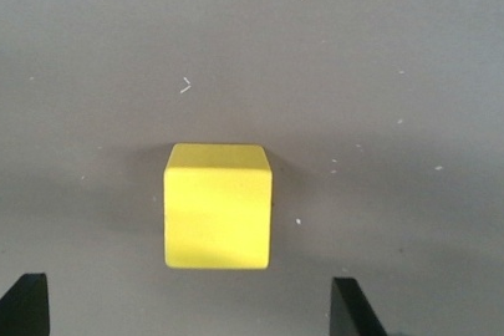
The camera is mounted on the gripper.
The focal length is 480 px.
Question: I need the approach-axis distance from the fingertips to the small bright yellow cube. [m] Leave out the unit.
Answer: 0.059

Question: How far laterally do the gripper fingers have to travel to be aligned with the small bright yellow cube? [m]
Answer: 0.008 right

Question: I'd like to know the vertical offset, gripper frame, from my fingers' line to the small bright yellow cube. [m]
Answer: 0.020 up

